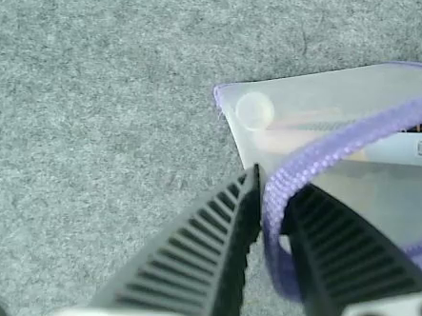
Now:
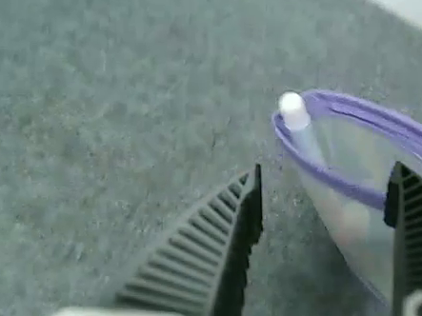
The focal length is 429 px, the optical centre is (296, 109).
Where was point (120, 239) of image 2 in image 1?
[218, 163]
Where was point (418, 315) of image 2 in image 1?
on the gripper
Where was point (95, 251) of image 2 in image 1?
[196, 177]
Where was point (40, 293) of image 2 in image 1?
[151, 220]
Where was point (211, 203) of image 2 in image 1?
on the gripper
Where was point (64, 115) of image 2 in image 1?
[140, 32]
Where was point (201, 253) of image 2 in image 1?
on the gripper
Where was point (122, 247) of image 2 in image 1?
[221, 171]
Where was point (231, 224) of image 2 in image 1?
on the gripper
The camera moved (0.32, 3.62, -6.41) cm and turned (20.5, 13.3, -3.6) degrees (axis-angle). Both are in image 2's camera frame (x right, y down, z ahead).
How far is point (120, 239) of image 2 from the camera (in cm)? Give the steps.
Match in image 1: (218, 163)
Lens distortion: small
Without the rotation = (218, 163) rotated by (-20.5, -13.3, 3.6) degrees = (81, 337)
Shift in y = 337 - 239 = 98 px
Pixels from centre = 337 - 109 = 228 px
Depth = (focal length × move down - pixels from centre × move ahead) / shift = (429 × 3.62 - 228 × (-6.41)) / 98 = (1552.98 - (-1461.48)) / 98 = 3014.46 / 98 = 30.8 cm
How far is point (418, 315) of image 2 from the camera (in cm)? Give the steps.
Match in image 1: it moves with the camera, so can't triangulate
Depth ≈ 7.4 cm
